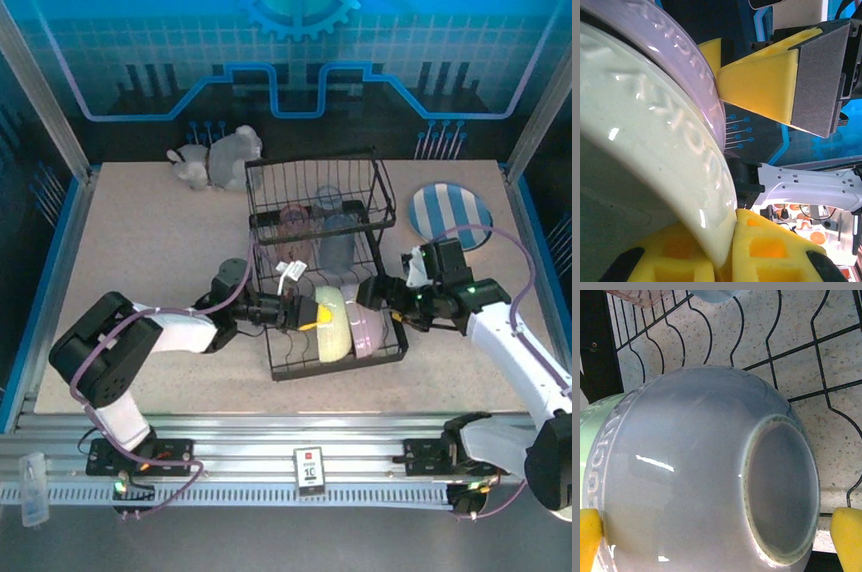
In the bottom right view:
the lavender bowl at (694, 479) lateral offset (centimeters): 0.8 to the left
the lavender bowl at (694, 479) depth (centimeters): 8.3
